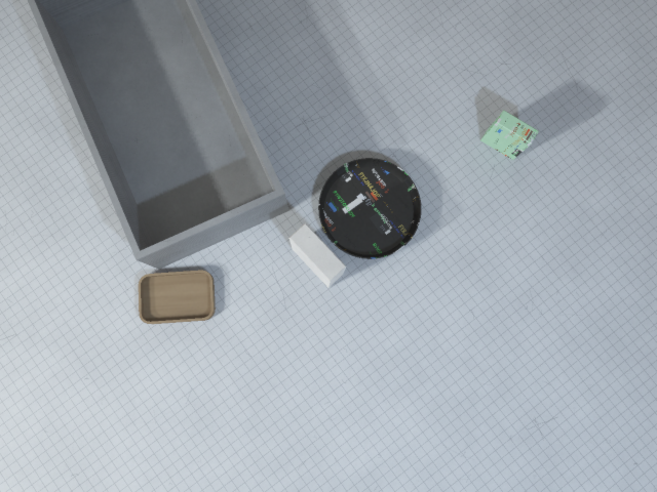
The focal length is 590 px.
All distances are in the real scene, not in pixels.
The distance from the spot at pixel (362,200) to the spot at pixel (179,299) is 8.1 inches.
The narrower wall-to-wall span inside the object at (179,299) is 1.7 inches.
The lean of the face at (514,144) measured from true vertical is 0°.
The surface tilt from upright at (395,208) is 90°.
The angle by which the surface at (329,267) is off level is 0°.
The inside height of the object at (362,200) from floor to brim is 0.5 inches.
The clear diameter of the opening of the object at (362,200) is 3.8 inches.
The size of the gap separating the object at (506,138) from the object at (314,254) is 7.7 inches.
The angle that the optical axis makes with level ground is 82°.
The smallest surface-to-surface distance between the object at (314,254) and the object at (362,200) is 0.5 inches.
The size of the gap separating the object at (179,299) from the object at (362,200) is 4.6 inches.
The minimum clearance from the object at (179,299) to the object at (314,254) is 3.2 inches.
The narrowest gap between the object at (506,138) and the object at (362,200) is 3.4 inches.
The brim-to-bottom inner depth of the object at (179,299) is 0.3 inches.
